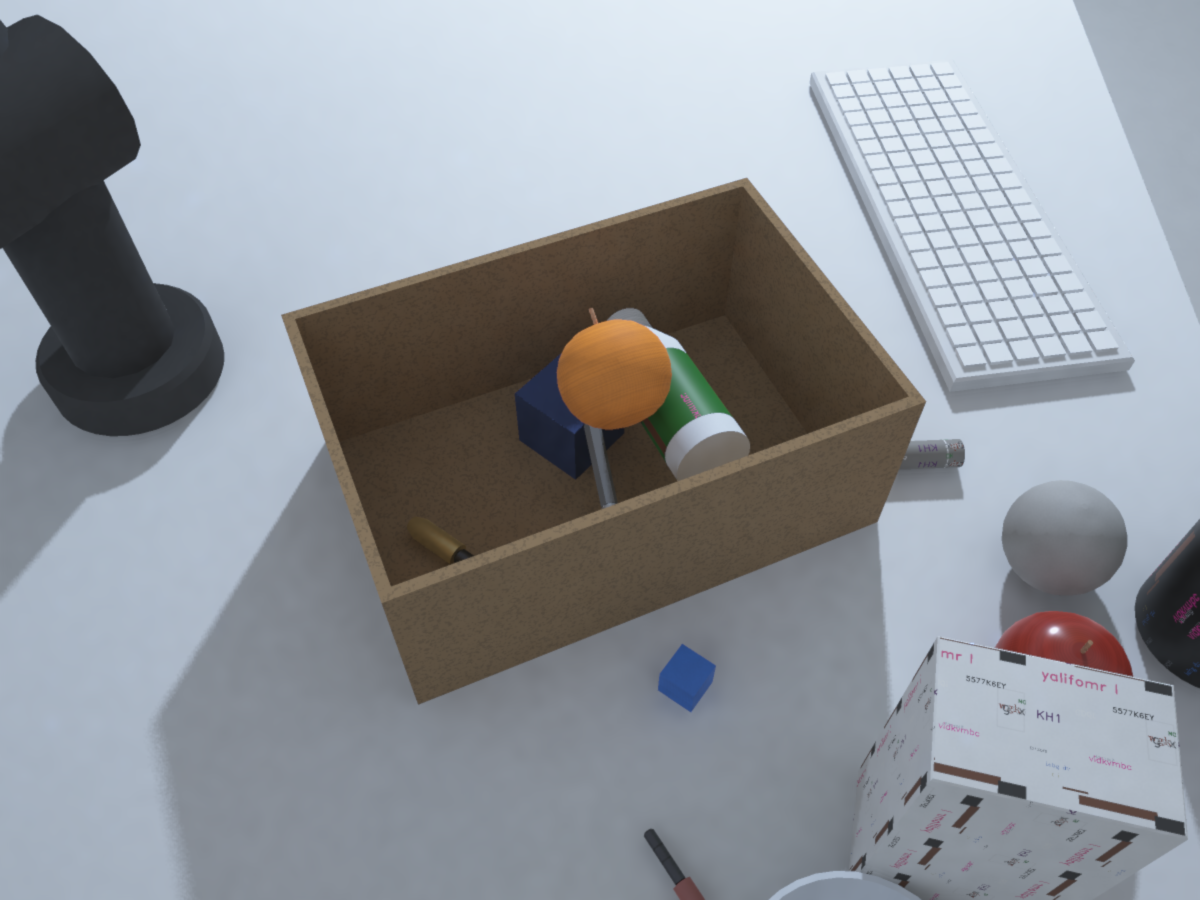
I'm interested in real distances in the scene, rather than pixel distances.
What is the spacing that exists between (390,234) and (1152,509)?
22.46 inches

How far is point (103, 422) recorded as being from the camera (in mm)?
670

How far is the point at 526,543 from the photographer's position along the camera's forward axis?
19.62 inches

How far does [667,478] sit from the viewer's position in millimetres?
663

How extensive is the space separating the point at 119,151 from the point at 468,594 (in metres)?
0.318

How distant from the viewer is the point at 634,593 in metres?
0.582

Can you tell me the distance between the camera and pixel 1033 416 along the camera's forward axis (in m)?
0.697

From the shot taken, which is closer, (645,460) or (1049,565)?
(1049,565)

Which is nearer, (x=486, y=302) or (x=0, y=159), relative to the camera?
(x=0, y=159)

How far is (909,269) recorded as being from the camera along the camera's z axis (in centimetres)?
76.0

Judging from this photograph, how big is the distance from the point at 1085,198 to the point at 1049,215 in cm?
4.0

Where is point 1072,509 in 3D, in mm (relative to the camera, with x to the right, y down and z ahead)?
(262, 33, 574)

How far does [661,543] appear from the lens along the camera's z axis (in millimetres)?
549

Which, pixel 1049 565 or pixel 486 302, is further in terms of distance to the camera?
pixel 486 302

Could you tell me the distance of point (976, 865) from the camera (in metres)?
0.449

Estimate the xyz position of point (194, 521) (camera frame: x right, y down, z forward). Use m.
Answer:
(-0.254, 0.045, 0.647)

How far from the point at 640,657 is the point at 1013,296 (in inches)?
15.14
